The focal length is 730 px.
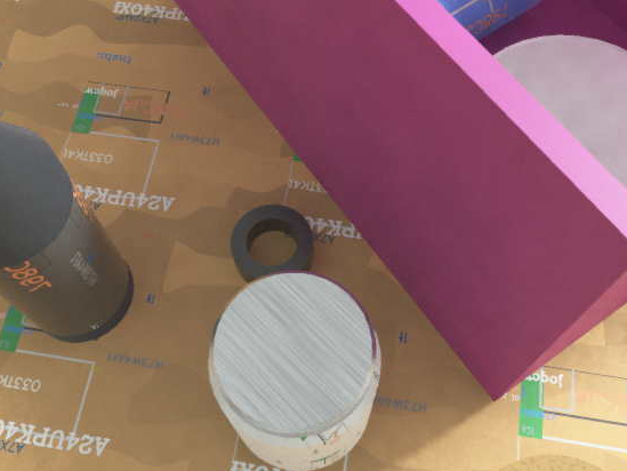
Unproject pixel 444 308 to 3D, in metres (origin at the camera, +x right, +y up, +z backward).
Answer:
(0.073, -0.040, -0.410)

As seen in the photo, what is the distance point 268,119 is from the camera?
508 millimetres

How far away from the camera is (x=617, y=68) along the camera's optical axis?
478mm

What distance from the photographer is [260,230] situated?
0.47 metres

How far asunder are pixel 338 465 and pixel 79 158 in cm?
26.6

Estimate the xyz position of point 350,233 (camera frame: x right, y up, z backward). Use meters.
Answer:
(0.023, 0.001, -0.472)

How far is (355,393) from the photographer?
0.32 metres

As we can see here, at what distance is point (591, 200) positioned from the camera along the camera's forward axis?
0.766 feet

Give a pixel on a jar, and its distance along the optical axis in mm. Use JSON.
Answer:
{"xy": [295, 368], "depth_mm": 321}

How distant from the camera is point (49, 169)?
0.33 meters

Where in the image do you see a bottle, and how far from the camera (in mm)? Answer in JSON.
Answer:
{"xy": [7, 210], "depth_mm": 309}

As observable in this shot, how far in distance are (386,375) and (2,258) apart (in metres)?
0.22

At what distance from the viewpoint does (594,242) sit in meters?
0.24

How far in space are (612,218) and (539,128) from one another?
0.125ft

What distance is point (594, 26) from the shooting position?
0.53 meters
